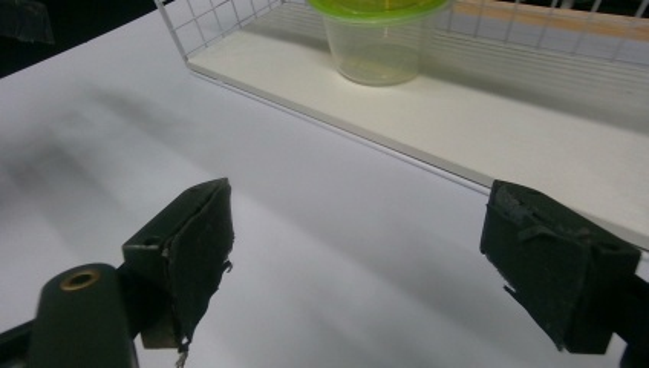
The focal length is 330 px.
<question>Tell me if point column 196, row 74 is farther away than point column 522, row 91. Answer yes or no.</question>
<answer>Yes</answer>
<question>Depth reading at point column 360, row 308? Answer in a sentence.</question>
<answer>Point column 360, row 308 lies at roughly 16.7 cm from the camera.</answer>
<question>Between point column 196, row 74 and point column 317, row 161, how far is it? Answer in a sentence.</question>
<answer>Measured in 3D, the distance from point column 317, row 161 to point column 196, row 74 is 19.4 cm.</answer>
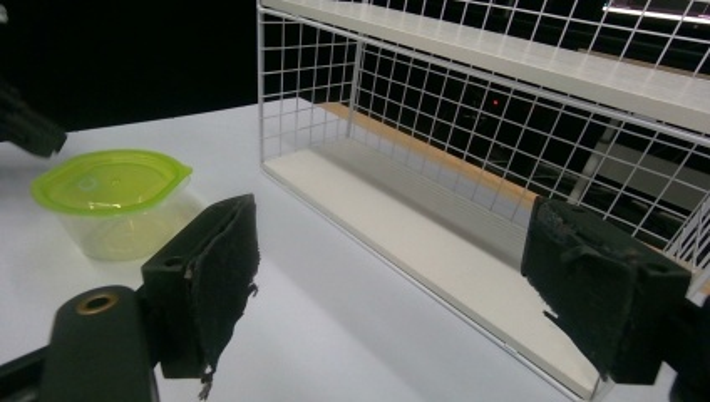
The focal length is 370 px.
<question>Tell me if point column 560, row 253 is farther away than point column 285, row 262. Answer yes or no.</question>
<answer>No</answer>
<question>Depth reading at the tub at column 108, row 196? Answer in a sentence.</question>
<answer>The tub at column 108, row 196 lies at roughly 29.1 cm from the camera.</answer>
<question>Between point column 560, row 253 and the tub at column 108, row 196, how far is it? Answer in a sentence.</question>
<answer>Measured in 3D, the distance from the tub at column 108, row 196 to point column 560, row 253 is 32.3 cm.</answer>
